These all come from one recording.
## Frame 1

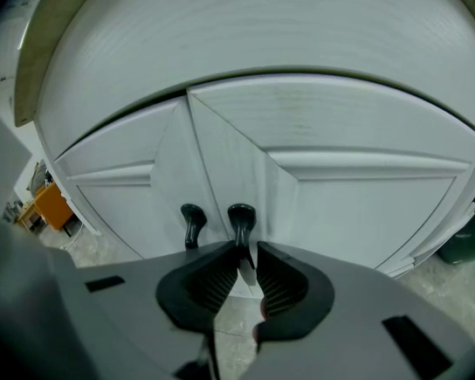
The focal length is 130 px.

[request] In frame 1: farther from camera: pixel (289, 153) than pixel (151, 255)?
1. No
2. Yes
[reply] 1. No
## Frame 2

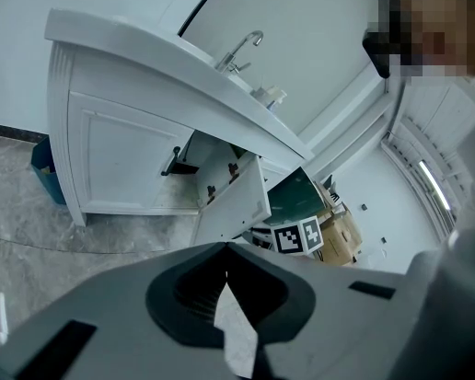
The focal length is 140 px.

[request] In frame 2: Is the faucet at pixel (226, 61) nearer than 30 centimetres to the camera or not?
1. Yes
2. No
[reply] 2. No
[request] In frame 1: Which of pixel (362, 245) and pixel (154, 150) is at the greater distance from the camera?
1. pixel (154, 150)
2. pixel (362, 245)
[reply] 2. pixel (362, 245)
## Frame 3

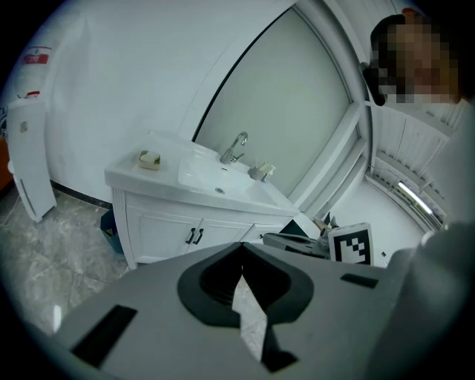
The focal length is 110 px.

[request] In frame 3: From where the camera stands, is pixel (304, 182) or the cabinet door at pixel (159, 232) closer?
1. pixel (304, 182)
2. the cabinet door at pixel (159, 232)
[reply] 2. the cabinet door at pixel (159, 232)
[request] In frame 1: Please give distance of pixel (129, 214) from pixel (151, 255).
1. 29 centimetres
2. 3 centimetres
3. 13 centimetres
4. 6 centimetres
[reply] 3. 13 centimetres
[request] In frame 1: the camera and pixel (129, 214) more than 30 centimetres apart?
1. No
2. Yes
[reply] 1. No
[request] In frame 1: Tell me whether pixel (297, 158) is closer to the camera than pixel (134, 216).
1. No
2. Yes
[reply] 2. Yes
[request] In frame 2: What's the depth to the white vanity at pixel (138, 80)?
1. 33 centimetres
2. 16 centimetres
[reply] 2. 16 centimetres
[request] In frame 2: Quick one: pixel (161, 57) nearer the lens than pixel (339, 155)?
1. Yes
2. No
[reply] 1. Yes
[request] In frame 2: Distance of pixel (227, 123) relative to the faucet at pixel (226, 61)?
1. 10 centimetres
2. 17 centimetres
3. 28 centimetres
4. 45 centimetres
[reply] 4. 45 centimetres
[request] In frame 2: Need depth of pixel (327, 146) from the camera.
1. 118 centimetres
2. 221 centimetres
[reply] 2. 221 centimetres
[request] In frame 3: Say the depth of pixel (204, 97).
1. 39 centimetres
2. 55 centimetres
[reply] 2. 55 centimetres
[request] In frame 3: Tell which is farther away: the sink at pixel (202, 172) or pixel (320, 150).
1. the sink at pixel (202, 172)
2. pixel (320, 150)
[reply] 2. pixel (320, 150)
